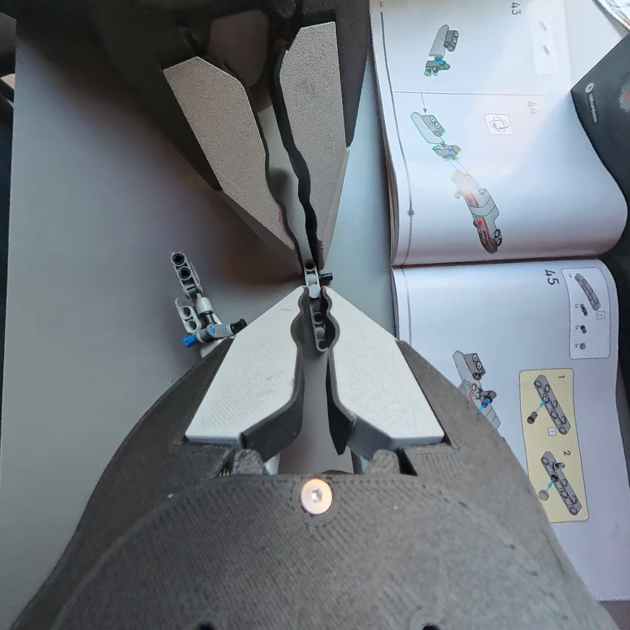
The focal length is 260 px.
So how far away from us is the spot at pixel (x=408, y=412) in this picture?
2.8 inches.
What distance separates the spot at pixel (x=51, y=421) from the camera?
6.3 inches.
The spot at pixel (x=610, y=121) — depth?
5.9 inches.
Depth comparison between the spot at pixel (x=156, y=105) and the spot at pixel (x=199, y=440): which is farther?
The spot at pixel (x=156, y=105).
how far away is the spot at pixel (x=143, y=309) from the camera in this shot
6.5 inches.
